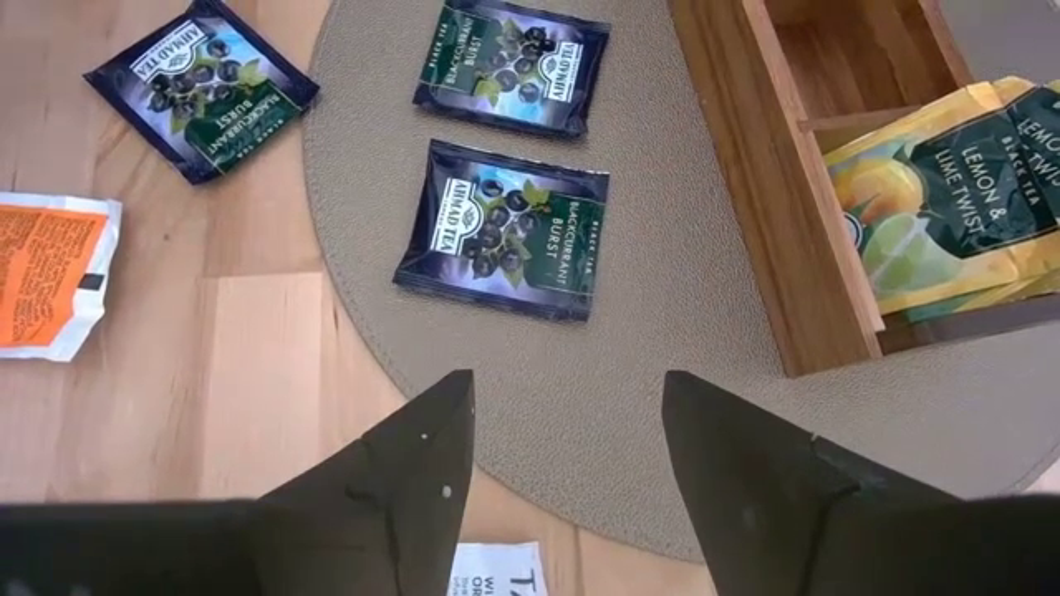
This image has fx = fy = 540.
> Moving a pointer rightward across the image, is the yellow-green tea packet at [951, 222] reached after the dark Blackcurrant Burst tea packet at [502, 254]?
Yes.
> Which direction, right or left in the image, do you nudge the dark Blackcurrant Burst tea packet at [502, 254] to move it farther from the yellow-green tea packet at [951, 222]?
Left.
